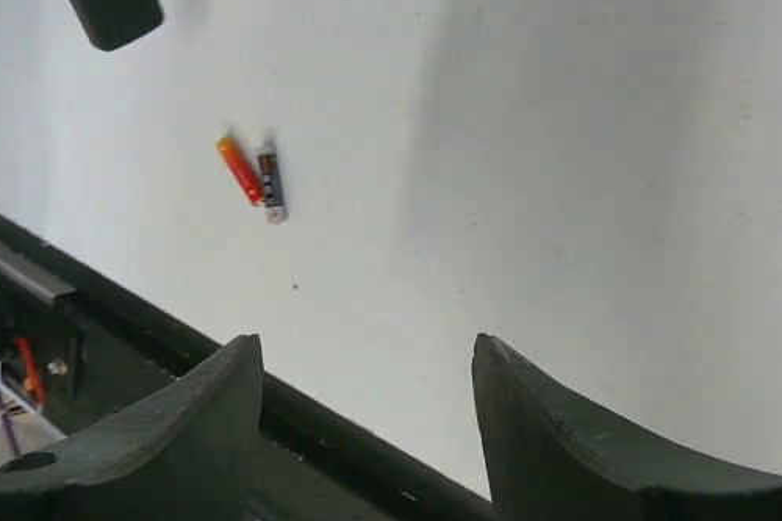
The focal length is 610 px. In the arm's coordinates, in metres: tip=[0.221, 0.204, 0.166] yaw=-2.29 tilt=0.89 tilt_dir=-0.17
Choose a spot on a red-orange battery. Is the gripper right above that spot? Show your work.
Red-orange battery: pixel (230, 150)
Going straight down, the gripper lands at: (552, 269)
Gap right in the image ~ -0.178 m
Gap up in the image ~ 0.056 m
Image right, in the arm's axes = (cos(yaw), sin(yaw)) = (cos(-2.29), sin(-2.29)) = (-0.659, -0.752)
Image up, in the arm's axes = (-sin(yaw), cos(yaw)) = (0.752, -0.659)
Move = gap right * image right + gap up * image up = -0.178 * (-0.659, -0.752) + 0.056 * (0.752, -0.659) = (0.159, 0.097) m
Target = tip + move = (0.221, 0.204) + (0.159, 0.097) = (0.380, 0.301) m
Length of the move = sqrt(0.159**2 + 0.097**2) = 0.186 m
Lined up (within 0.02 m)? 0.186 >= 0.02, so no
